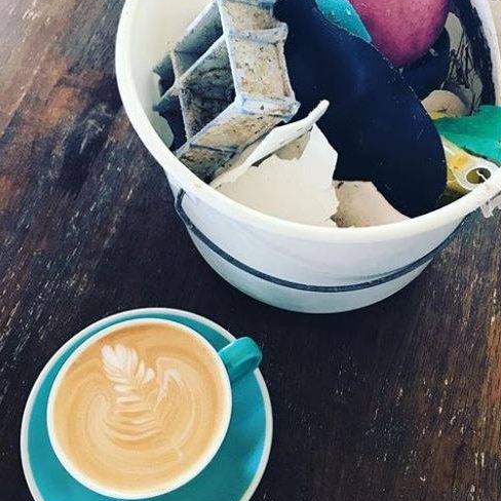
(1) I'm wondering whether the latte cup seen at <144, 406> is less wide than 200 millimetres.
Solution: yes
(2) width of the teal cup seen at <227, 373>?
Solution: 95 millimetres
